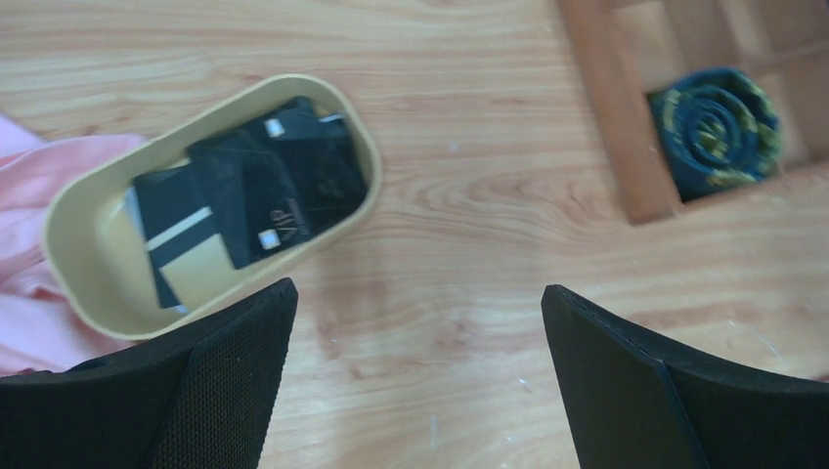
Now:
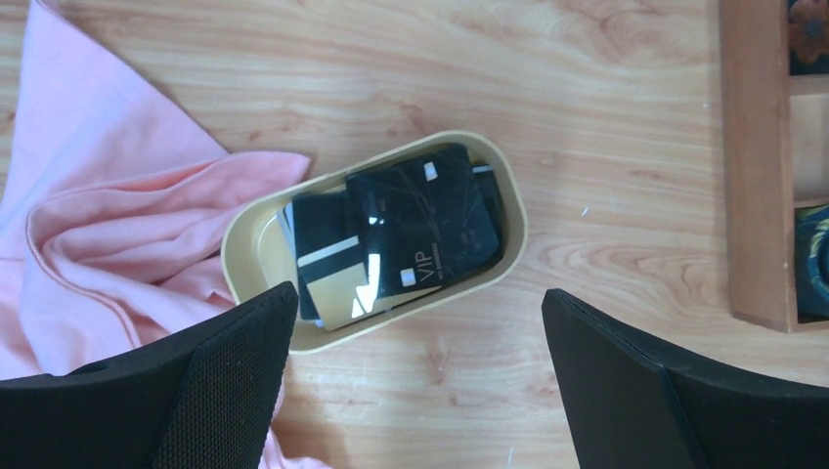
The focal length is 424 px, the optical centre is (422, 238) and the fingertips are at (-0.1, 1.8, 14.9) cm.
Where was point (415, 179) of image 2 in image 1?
[260, 138]
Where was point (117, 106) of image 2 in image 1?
out of view
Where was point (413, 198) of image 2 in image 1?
[259, 156]
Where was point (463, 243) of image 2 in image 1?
[323, 194]
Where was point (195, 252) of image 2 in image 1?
[20, 252]
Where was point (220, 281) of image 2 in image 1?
[47, 276]
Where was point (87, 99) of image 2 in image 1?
out of view
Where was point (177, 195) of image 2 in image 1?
out of view
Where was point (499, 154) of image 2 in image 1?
[338, 96]
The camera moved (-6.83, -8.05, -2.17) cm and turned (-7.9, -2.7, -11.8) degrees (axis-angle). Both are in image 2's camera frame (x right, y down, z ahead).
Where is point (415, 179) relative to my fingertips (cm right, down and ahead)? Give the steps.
In image 1: (260, 138)
Lens distortion: small
Corrected for the turn = (260, 138) rotated by (7.9, 2.7, 11.8) degrees = (306, 46)
Shift in y = 46 − 179 = -133 px
Pixels from centre = 46 − 238 = -192 px
Depth = (focal length × move down − pixels from centre × move ahead) ÷ shift = (424 × (-8.05) − (-192) × (-2.17)) ÷ (-133) = (-3413.2 − 416.64) ÷ (-133) = -3829.84 ÷ (-133) = 28.8 cm
Right of the camera = (x − centre x) × depth ÷ focal length = (415 − 422) × 28.8 ÷ 424 = -0.5 cm
Down from the camera = (y − centre y) × depth ÷ focal length = (179 − 238) × 28.8 ÷ 424 = -4.0 cm
Offset = (right, down, depth) − fingertips = (-0.5, -4.0, 28.8) − (-0.1, 1.8, 14.9) = (-0.4, -5.8, 13.9) cm
If I closed now, would that point be between the fingertips? no
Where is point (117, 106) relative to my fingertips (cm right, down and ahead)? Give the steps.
In image 1: out of view, so can't triangulate
Depth ≈ 27.4 cm
Right of the camera ≈ -20.0 cm
Down from the camera ≈ -8.7 cm
Offset = (right, down, depth) − fingertips = (-20.0, -8.7, 27.4) − (-0.1, 1.8, 14.9) = (-19.9, -10.5, 12.5) cm
If I closed now, would that point be between the fingertips? no
